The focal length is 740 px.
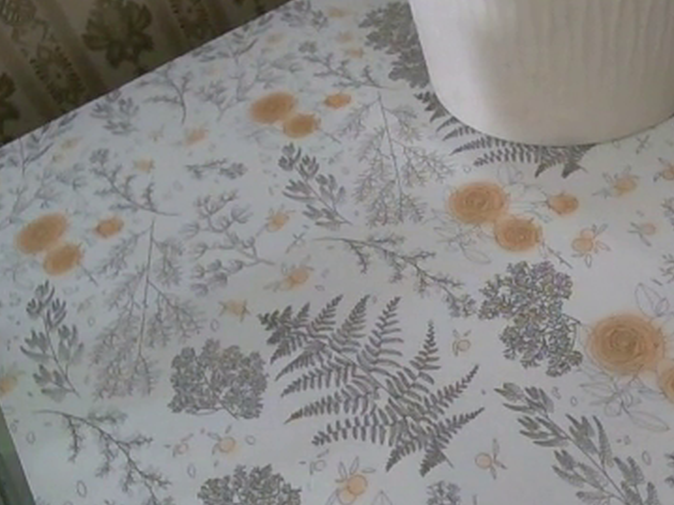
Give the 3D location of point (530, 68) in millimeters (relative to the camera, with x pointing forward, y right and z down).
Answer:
(462, 124, -118)

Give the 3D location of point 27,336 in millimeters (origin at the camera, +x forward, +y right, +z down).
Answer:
(515, -203, 57)

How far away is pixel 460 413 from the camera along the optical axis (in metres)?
0.389

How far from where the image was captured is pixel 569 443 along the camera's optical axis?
1.184ft

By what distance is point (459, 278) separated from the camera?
45.2 cm

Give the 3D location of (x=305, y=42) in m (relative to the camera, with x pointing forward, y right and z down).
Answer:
(0.683, -0.027, -0.191)

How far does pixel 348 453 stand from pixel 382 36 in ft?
1.326

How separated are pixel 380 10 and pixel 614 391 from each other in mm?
450

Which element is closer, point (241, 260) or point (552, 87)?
point (552, 87)

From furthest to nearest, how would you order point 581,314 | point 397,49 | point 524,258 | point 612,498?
point 397,49 > point 524,258 > point 581,314 > point 612,498

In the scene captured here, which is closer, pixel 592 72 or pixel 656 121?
pixel 592 72

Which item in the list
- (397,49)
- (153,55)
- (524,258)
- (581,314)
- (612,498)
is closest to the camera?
(612,498)

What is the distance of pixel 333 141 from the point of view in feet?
1.889

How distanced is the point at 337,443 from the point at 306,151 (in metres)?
0.254

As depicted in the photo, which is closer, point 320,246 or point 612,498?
point 612,498

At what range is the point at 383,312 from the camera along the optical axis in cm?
45.0

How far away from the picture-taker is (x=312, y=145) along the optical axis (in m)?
0.578

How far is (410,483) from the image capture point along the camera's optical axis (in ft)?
1.217

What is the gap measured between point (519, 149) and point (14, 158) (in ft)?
1.406

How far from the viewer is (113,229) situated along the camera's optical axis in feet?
1.862

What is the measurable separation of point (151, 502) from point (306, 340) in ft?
0.405

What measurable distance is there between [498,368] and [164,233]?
10.71 inches

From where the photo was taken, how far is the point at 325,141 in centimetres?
57.8
